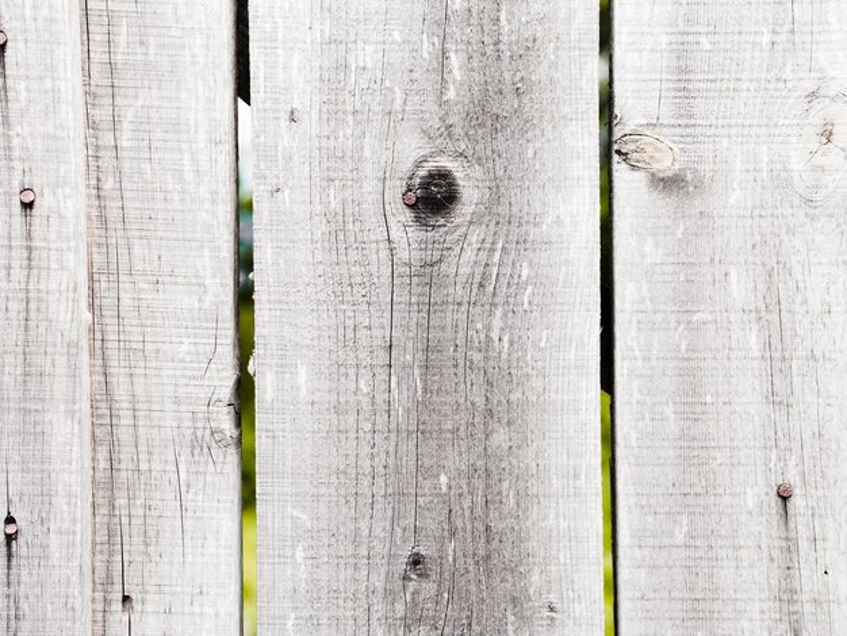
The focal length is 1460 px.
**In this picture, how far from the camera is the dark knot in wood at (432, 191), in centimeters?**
60.6 centimeters

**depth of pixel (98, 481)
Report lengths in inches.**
24.4 inches

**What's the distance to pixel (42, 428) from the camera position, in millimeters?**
617 millimeters

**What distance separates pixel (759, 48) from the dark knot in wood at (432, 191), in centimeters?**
14.8 centimeters

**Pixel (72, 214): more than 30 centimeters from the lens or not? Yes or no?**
yes

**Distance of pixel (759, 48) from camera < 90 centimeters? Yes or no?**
yes

